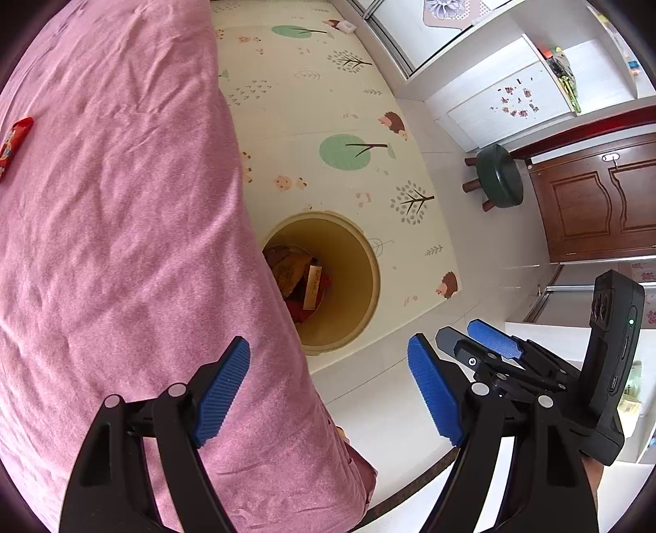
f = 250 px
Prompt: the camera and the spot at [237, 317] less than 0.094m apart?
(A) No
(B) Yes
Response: A

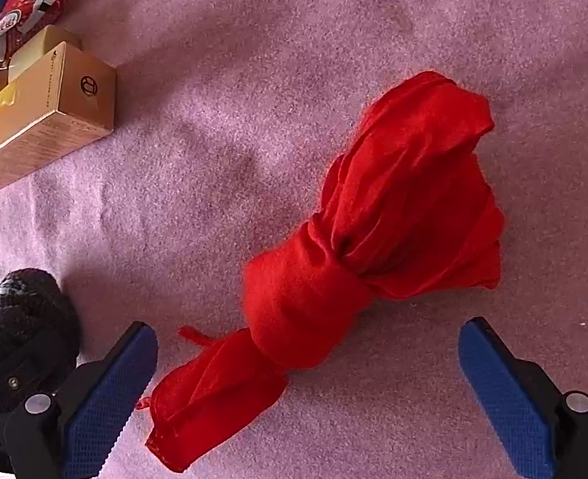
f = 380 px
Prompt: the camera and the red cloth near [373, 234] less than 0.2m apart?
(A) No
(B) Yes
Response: B

